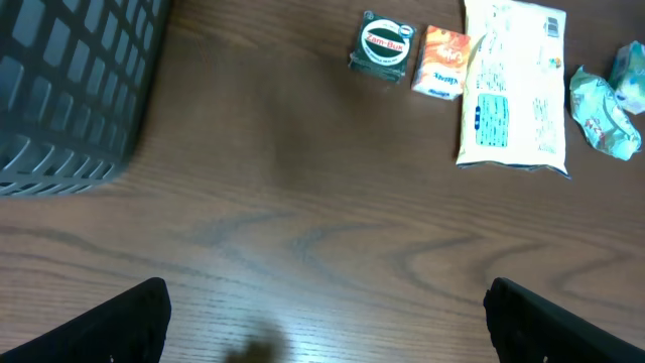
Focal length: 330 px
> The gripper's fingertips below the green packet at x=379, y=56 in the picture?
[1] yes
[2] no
[1]
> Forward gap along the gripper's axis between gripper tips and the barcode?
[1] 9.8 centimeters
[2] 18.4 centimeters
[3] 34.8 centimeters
[3]
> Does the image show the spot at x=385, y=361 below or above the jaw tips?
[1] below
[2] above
[1]
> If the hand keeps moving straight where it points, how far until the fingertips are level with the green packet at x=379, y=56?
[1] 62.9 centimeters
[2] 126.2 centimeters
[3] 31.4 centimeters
[3]
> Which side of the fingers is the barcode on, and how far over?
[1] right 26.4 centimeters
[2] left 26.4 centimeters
[1]
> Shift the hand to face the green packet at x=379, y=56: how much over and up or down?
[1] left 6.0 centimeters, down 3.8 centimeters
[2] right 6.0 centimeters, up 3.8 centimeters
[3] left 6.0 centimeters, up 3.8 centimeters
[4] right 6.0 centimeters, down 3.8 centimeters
[2]
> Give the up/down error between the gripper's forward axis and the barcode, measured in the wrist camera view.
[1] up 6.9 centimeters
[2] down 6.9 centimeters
[1]
